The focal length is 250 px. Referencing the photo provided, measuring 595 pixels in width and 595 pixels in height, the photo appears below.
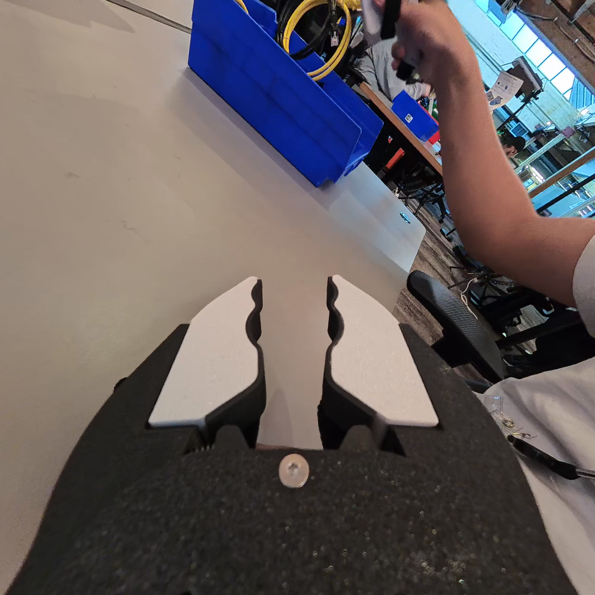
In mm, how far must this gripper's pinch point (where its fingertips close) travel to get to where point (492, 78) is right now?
7584

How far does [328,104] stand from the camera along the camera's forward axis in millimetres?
325

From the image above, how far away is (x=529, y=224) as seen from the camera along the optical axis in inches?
13.46

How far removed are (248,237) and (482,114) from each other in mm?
371

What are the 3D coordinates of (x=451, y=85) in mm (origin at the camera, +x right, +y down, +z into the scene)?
(214, -295, 348)

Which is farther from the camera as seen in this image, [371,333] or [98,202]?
[98,202]

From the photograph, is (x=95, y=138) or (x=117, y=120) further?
(x=117, y=120)

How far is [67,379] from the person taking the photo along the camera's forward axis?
4.81 inches

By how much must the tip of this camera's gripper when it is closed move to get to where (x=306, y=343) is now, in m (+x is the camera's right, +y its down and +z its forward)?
(0.009, 0.050, 0.076)

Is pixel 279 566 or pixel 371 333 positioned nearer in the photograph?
pixel 279 566

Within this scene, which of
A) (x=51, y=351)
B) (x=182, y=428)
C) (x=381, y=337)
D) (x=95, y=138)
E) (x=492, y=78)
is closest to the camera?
(x=182, y=428)

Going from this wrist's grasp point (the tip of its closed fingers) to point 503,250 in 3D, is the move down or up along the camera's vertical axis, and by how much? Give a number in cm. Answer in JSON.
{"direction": "up", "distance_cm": 5.8}

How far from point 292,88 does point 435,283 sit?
37.6 cm

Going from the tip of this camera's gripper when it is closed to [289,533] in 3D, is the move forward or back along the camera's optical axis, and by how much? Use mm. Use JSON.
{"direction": "back", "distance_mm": 102}

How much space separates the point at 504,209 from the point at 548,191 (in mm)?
6912

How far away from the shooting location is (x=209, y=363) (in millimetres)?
77

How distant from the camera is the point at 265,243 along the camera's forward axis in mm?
259

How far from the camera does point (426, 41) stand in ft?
1.137

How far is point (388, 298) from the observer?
342 millimetres

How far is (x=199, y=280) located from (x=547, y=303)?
3605 mm

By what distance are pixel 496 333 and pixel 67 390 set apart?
3394 millimetres

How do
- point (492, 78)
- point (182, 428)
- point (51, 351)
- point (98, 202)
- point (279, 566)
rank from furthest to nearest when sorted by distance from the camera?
point (492, 78) → point (98, 202) → point (51, 351) → point (182, 428) → point (279, 566)

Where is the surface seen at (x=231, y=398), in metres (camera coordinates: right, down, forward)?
(-0.018, 0.027, 0.066)

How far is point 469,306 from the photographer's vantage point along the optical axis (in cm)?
262.1

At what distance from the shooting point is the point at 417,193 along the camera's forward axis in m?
3.528

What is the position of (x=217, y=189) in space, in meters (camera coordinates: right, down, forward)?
(-0.084, -0.114, 0.262)

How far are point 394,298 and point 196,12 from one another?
17.95 inches
